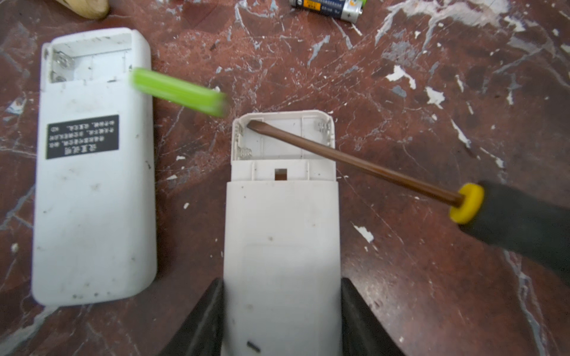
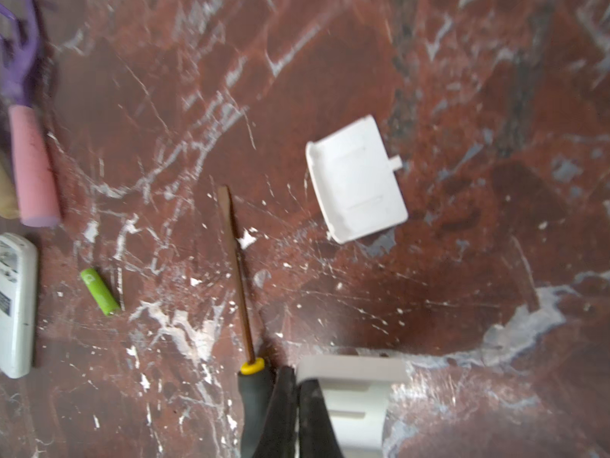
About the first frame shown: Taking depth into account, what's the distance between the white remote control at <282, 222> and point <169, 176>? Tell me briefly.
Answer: 7.2 cm
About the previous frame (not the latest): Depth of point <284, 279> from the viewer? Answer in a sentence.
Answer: The depth is 8.5 cm.
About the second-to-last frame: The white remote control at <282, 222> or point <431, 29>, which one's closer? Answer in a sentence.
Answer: The white remote control at <282, 222> is nearer the lens.
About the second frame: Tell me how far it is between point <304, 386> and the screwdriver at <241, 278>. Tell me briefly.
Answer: Somewhere around 8.6 cm.
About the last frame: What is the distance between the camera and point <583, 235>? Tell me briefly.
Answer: About 9.9 cm from the camera.
